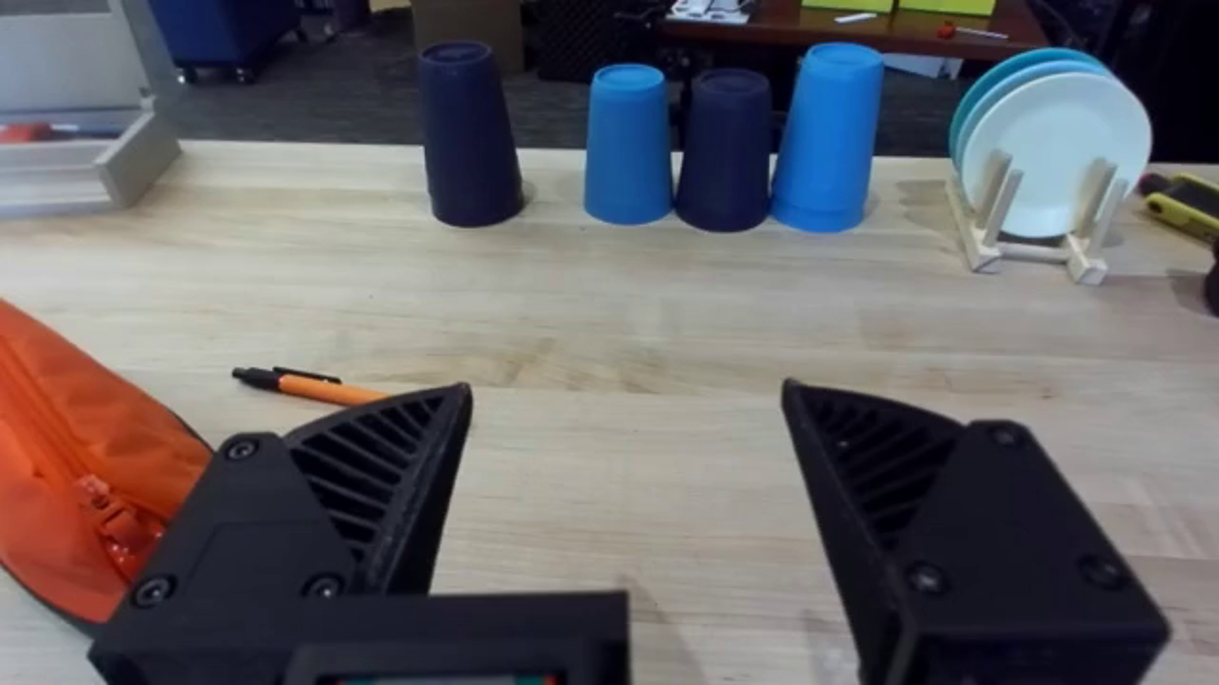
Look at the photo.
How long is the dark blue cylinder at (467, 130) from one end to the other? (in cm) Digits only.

13.1

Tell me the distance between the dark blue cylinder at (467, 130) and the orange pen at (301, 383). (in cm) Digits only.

21.3

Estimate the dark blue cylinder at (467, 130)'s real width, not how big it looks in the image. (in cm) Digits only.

6.1

